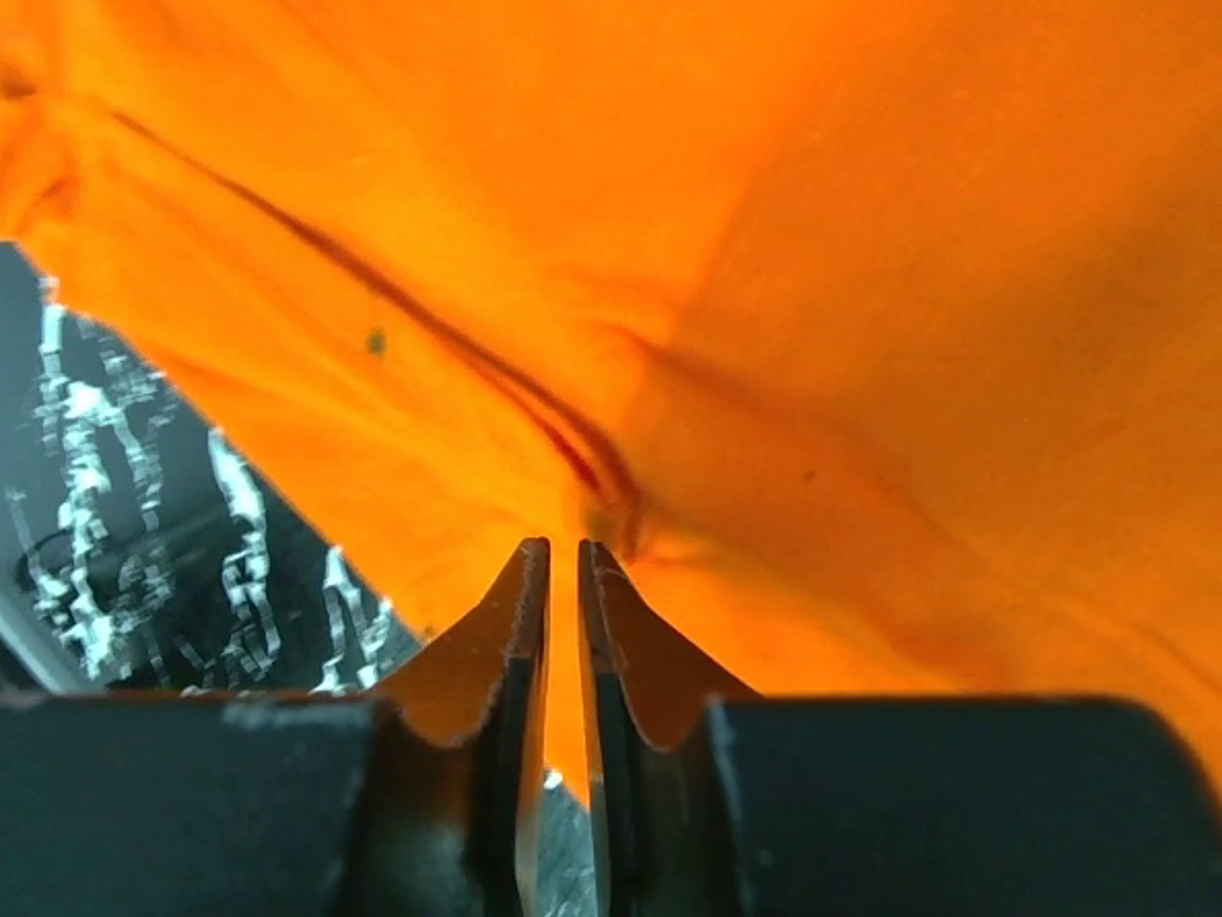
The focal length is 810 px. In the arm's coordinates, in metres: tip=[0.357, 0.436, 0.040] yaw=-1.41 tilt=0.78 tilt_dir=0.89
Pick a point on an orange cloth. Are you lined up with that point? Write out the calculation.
Orange cloth: pixel (790, 277)
Spot straight below the gripper: (594, 535)
Error right in the picture ~ 0.033 m
Error up in the picture ~ 0.051 m
Picture right, in the arm's axes = (cos(yaw), sin(yaw)) = (cos(-1.41), sin(-1.41)) = (0.160, -0.987)
Picture up, in the arm's axes = (-sin(yaw), cos(yaw)) = (0.987, 0.160)
Move = error right * picture right + error up * picture up = 0.033 * (0.160, -0.987) + 0.051 * (0.987, 0.160) = (0.056, -0.024) m
Target = tip + move = (0.357, 0.436) + (0.056, -0.024) = (0.413, 0.412) m
Length of the move = sqrt(0.056**2 + (-0.024)**2) = 0.061 m
Lined up (within 0.02 m)? 0.061 >= 0.02, so no
